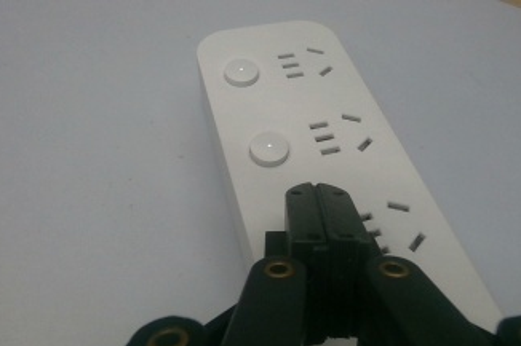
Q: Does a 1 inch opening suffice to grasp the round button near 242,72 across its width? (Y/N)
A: Y
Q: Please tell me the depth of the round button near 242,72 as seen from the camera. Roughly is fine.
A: 6 inches
